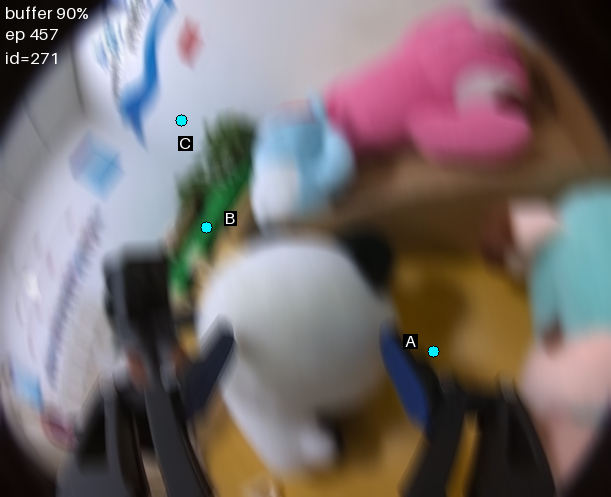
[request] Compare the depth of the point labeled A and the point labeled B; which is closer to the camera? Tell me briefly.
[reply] The point labeled A, I think.
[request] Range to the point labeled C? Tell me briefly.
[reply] It's roughly 49.0 inches from the lens.
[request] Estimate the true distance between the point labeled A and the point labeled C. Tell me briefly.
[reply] About 71.4 inches apart.
